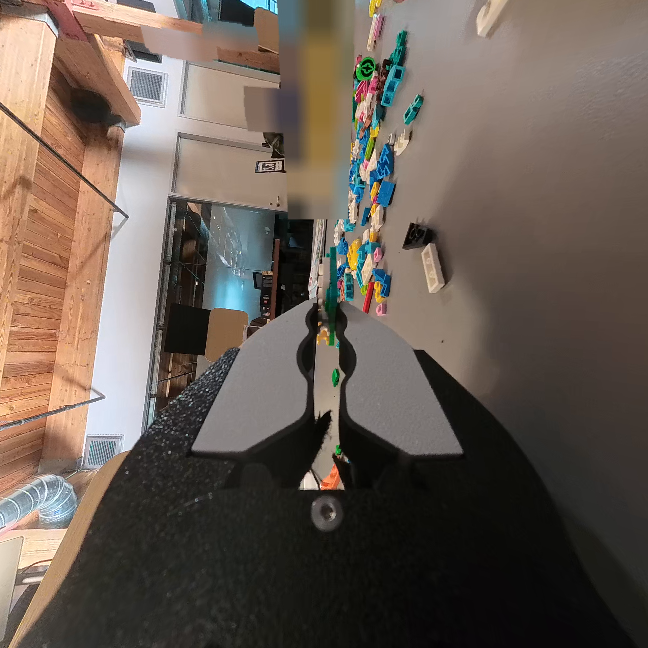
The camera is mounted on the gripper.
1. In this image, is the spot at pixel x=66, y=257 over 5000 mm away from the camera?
no
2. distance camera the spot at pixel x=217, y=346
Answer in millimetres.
roughly 1681 mm
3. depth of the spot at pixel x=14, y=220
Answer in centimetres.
roughly 234.2 cm
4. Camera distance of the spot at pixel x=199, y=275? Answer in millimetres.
roughly 3929 mm
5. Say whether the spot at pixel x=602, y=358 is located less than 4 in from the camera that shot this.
yes
